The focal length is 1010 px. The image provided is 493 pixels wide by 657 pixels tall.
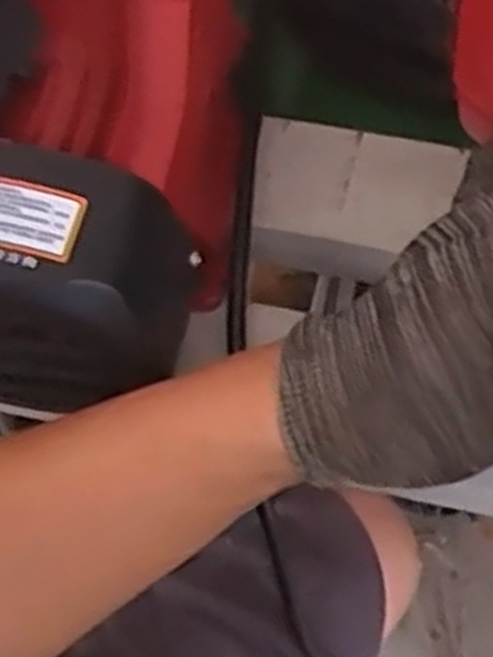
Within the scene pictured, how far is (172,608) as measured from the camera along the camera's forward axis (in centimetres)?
59.4

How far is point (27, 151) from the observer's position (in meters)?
0.343

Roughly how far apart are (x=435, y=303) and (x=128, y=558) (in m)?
0.145

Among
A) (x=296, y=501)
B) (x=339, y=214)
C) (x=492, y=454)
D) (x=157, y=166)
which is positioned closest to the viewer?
(x=492, y=454)

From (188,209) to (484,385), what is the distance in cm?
14.2

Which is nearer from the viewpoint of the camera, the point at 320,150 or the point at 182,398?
the point at 182,398

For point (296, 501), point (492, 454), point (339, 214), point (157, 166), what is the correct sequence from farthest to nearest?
point (296, 501), point (339, 214), point (157, 166), point (492, 454)

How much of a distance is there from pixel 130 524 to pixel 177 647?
0.776ft

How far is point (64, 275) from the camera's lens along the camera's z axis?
35.3 cm

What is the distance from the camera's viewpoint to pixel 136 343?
0.397 metres

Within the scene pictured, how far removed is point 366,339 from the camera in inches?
12.70

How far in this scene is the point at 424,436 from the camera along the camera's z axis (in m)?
0.323

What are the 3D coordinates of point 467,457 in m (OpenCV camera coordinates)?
(0.071, 0.041, 0.325)

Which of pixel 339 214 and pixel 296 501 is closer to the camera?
pixel 339 214

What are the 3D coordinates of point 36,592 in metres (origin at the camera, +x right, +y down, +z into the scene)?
(-0.072, 0.091, 0.367)

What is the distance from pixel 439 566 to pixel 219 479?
821 millimetres

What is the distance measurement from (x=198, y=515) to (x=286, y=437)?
4.9cm

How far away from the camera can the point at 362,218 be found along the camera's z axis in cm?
47.0

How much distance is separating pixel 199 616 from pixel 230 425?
28.0cm

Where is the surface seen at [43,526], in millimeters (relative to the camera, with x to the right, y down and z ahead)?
(-69, 67, 360)

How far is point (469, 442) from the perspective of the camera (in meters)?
0.322

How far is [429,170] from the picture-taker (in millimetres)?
474
